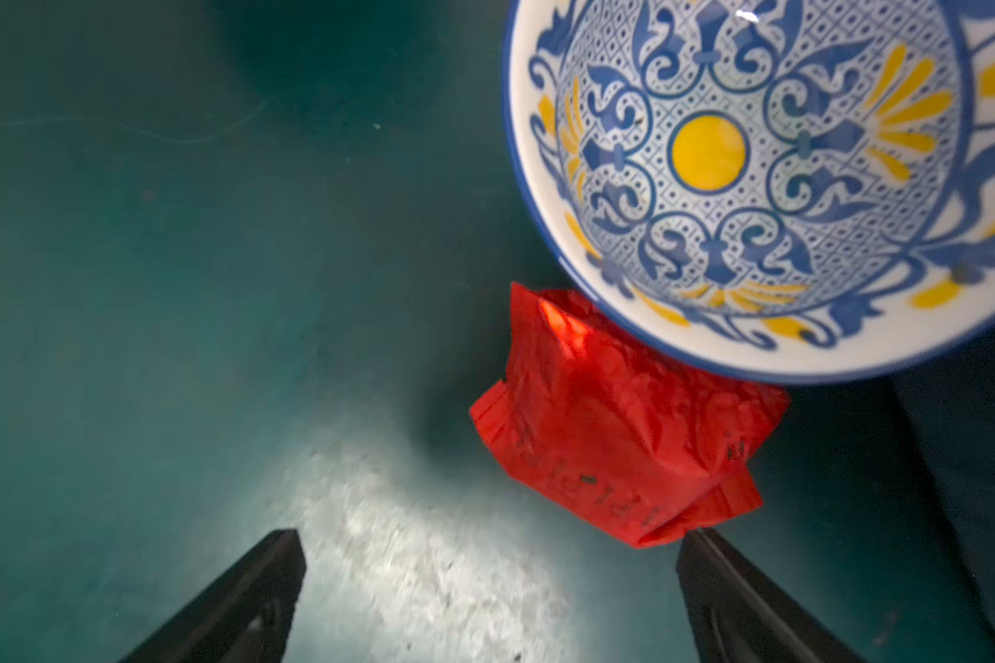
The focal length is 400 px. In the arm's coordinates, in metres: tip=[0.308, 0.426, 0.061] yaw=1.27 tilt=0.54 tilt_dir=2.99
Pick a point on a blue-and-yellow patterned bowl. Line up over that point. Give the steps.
Blue-and-yellow patterned bowl: at (776, 144)
Where the gripper would land: (484, 494)
Offset right in the image ≈ 0.090 m
Offset up in the image ≈ 0.107 m
Image right, in the arm's axes = (cos(yaw), sin(yaw)) = (cos(1.27), sin(1.27)) = (0.296, 0.955)
Image up, in the arm's axes = (-sin(yaw), cos(yaw)) = (-0.955, 0.296)
Move = offset right × image right + offset up × image up = 0.090 × (0.296, 0.955) + 0.107 × (-0.955, 0.296) = (-0.076, 0.118) m
New position = tip + move = (0.308, 0.426) + (-0.076, 0.118) = (0.232, 0.544) m
Distance to move = √((-0.076)² + 0.118²) = 0.140 m
Lined up before moving (within 0.02 m)? 0.140 ≥ 0.02, so no
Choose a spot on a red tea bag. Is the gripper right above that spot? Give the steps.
Red tea bag: at (629, 433)
Where the gripper would land: (484, 494)
Offset right in the image ≈ 0.039 m
Offset up in the image ≈ 0.028 m
Image right, in the arm's axes = (cos(yaw), sin(yaw)) = (cos(1.27), sin(1.27)) = (0.296, 0.955)
Image up, in the arm's axes = (-sin(yaw), cos(yaw)) = (-0.955, 0.296)
Move = offset right × image right + offset up × image up = 0.039 × (0.296, 0.955) + 0.028 × (-0.955, 0.296) = (-0.015, 0.046) m
New position = tip + move = (0.308, 0.426) + (-0.015, 0.046) = (0.293, 0.472) m
Distance to move = √((-0.015)² + 0.046²) = 0.048 m
Lined up (within 0.02 m)? 0.048 ≥ 0.02, so no
